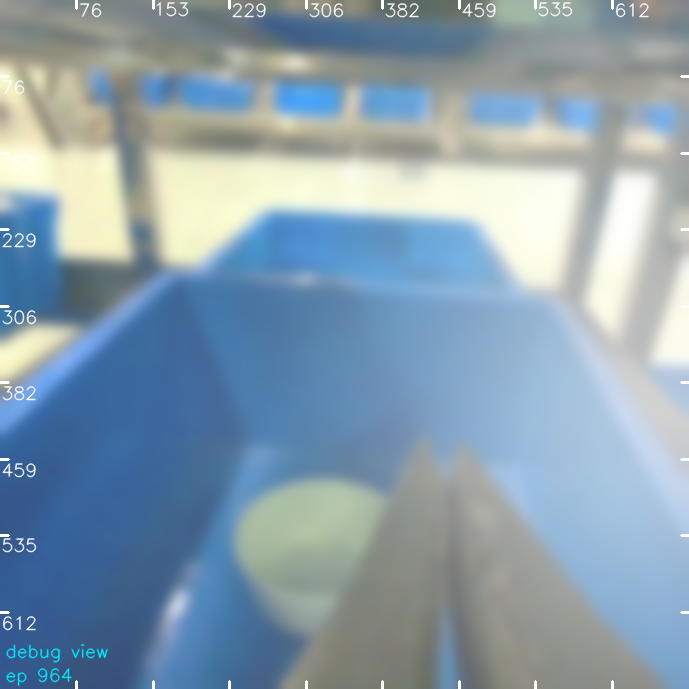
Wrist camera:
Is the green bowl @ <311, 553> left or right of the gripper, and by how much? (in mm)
Left: 64 mm
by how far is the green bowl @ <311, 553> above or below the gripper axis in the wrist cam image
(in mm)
Down: 330 mm
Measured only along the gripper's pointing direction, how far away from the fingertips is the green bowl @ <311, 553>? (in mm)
~250 mm
